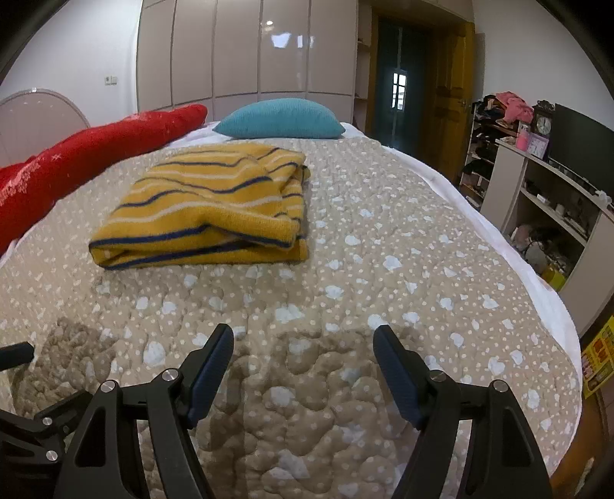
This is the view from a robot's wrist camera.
Give the depth of the teal pillow seen at (280, 119) relative to the camera. Measure in mm. Number only.
Answer: 667
Give the depth of the spot at pixel (446, 142) relative to the camera. Measure in mm. Number only.
Answer: 2084
Give the depth of the spot at pixel (408, 352) relative to the camera. Measure in mm. Number only.
Answer: 86
Give the depth of the spot at pixel (336, 82) relative to the camera. Measure in mm. Number only.
Answer: 1653
Give the depth of the spot at pixel (329, 131) relative to the camera. Measure in mm. Number only.
Answer: 680
Give the depth of the spot at pixel (118, 352) relative to the camera. Measure in mm. Number only.
Answer: 118
